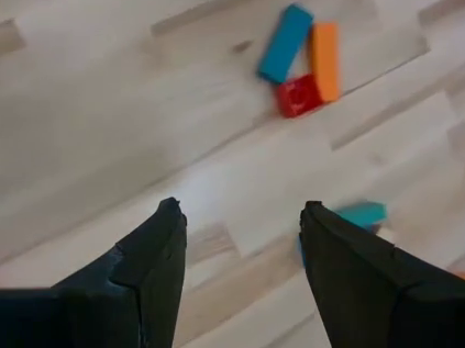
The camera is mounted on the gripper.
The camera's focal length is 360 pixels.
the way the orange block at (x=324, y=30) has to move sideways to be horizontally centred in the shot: left.
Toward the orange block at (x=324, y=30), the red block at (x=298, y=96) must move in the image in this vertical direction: up.
